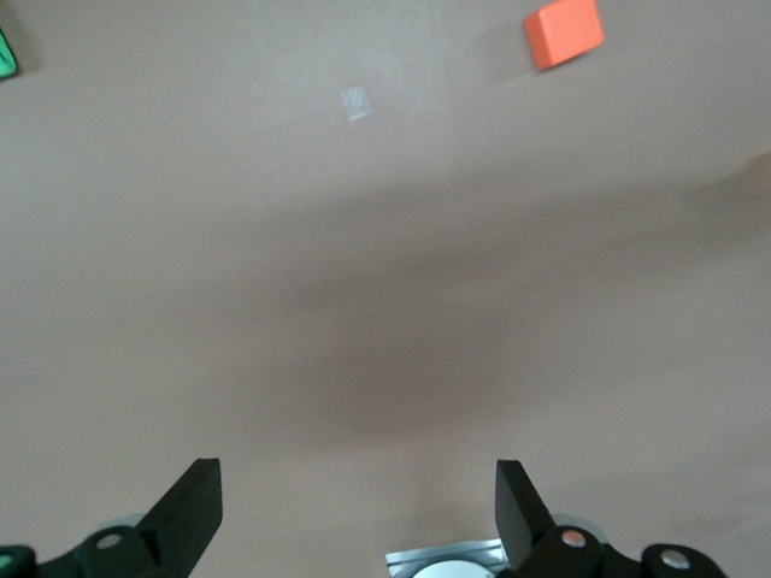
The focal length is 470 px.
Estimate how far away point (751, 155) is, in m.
0.515
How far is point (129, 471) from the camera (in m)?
0.645
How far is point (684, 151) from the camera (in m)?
0.511
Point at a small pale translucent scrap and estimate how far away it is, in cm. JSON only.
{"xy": [354, 95], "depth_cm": 48.2}
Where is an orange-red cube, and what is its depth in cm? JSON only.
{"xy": [566, 29], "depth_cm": 42.2}
